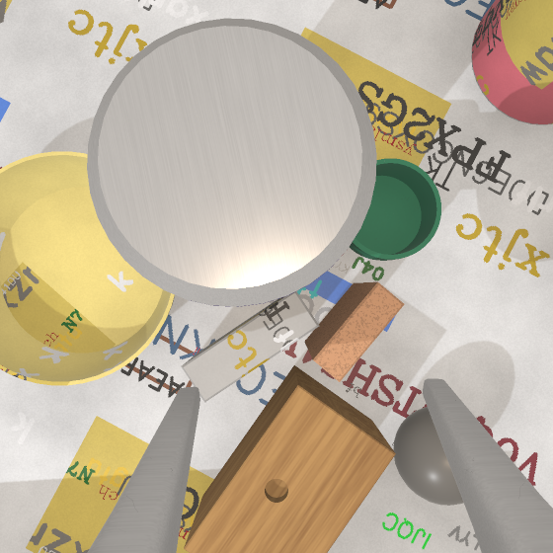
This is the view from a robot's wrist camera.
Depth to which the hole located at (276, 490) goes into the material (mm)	4 mm
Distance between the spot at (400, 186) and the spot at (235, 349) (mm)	111 mm
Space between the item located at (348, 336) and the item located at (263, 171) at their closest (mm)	19 mm
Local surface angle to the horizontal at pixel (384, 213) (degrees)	0 degrees
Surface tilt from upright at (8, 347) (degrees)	23 degrees
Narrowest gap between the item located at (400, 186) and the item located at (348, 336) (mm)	13 mm
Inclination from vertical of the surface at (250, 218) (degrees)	90 degrees
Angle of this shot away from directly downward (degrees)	1 degree
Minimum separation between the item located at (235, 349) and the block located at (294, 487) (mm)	14 mm
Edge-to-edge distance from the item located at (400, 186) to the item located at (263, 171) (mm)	4 mm
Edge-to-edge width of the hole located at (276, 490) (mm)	9 mm
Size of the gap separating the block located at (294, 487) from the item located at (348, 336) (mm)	11 mm
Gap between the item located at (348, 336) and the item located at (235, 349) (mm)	4 mm
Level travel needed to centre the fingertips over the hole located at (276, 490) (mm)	44 mm
